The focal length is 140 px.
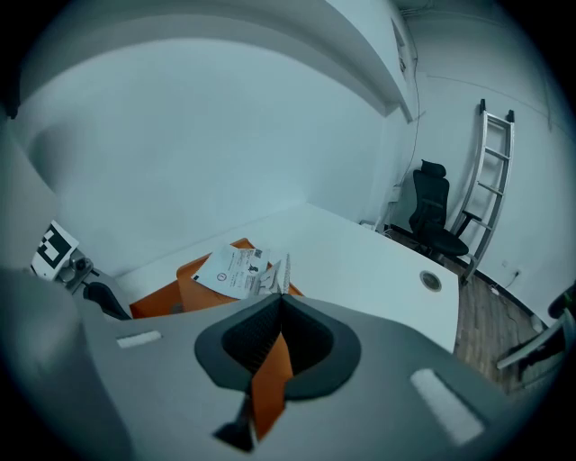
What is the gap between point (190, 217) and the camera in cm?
33.1

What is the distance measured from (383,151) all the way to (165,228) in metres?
1.532

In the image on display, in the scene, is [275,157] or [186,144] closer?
[186,144]

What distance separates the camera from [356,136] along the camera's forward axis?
2.168 feet

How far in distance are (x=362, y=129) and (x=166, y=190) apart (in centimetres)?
101.6

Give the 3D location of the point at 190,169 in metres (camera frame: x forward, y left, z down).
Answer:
(0.285, 0.235, -0.143)

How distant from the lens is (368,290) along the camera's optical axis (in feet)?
0.771

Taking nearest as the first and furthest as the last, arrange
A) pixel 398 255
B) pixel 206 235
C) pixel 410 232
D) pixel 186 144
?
pixel 186 144, pixel 398 255, pixel 206 235, pixel 410 232

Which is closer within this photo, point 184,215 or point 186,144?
point 186,144

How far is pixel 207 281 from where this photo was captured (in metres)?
0.166

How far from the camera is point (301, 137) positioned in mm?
445

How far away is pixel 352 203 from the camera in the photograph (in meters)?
0.955

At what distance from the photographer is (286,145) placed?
425 millimetres

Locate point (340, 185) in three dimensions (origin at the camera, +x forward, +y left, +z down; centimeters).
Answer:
(74.7, -32.9, -24.1)

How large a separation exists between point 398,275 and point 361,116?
879 millimetres

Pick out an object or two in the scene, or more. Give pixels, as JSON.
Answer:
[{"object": "ladder", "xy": [490, 171]}, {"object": "office chair", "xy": [436, 216]}]

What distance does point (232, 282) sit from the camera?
0.572 ft

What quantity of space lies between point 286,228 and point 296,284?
205 millimetres
